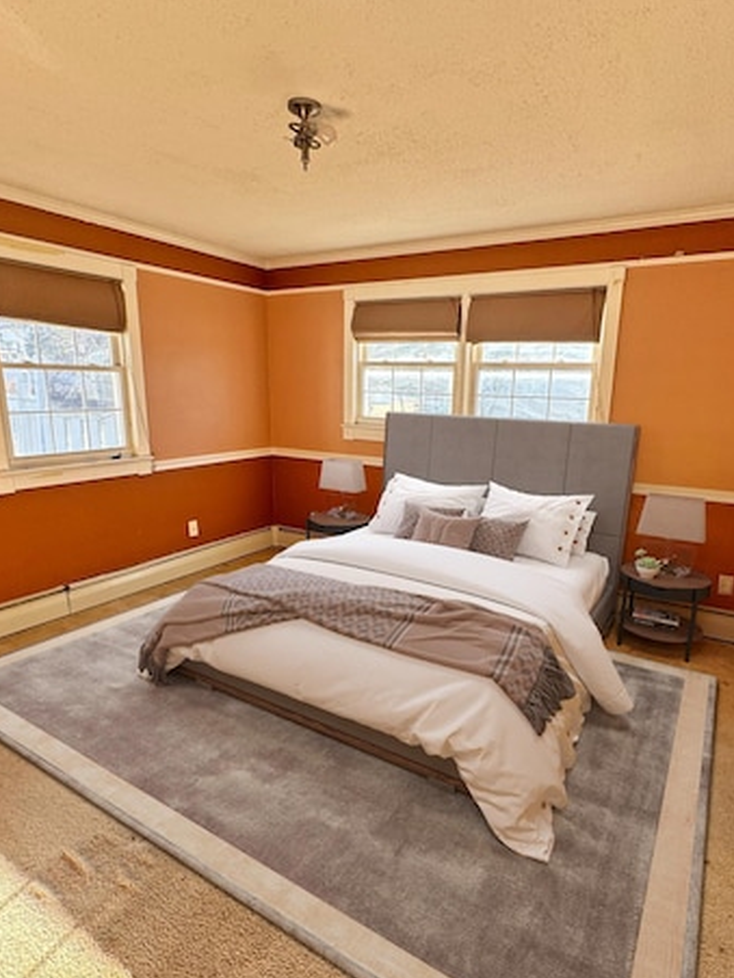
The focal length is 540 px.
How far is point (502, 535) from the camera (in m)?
3.144
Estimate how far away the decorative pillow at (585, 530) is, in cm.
337.1
